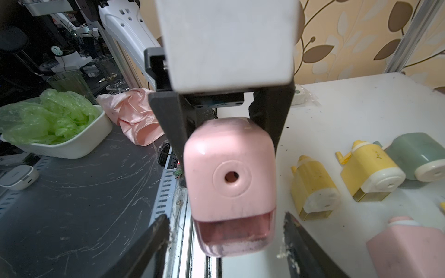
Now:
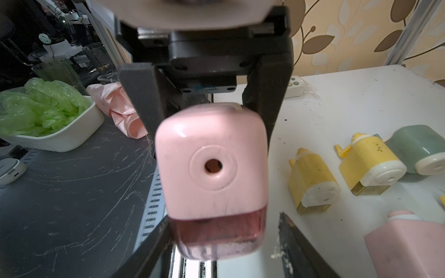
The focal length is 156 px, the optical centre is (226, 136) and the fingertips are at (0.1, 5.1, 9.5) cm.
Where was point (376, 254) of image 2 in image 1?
[378, 259]
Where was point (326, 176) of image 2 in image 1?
[326, 183]
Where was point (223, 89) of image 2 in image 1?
[232, 104]
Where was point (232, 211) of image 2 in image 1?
[247, 214]
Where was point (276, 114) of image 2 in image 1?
[281, 129]
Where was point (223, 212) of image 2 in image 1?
[239, 214]
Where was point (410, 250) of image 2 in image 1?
[409, 255]
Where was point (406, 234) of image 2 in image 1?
[405, 240]
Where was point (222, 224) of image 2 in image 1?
[236, 225]
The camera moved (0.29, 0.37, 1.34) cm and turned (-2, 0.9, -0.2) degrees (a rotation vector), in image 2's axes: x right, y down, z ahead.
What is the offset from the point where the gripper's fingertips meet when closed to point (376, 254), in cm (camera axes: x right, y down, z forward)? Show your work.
Match in image 1: (378, 259)
Lens distortion: small
Without the rotation = (378, 259) rotated by (2, -0.9, 0.2) degrees = (369, 249)
Disparity in x = 369 - 376 = -7 px, too small to triangulate
Depth ≈ 21.2 cm
Right of the camera ≈ 20.4 cm
Down from the camera ≈ 15.0 cm
From the fingertips = (right, down, depth) - fingertips = (20.4, 15.0, 21.2) - (0.1, 5.1, 9.5) = (20.3, 9.9, 11.7) cm
Between the fingers? no
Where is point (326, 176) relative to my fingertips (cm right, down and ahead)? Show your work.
Match in image 1: (326, 183)
Lens distortion: small
Without the rotation = (326, 183) rotated by (2, -0.9, 0.2) degrees = (321, 177)
Disparity in x = 321 - 326 = -5 px, too small to triangulate
Depth ≈ 22.1 cm
Right of the camera ≈ 14.1 cm
Down from the camera ≈ 5.3 cm
From the fingertips = (right, down, depth) - fingertips = (14.1, 5.3, 22.1) - (0.1, 5.1, 9.5) = (14.0, 0.2, 12.6) cm
Between the fingers? no
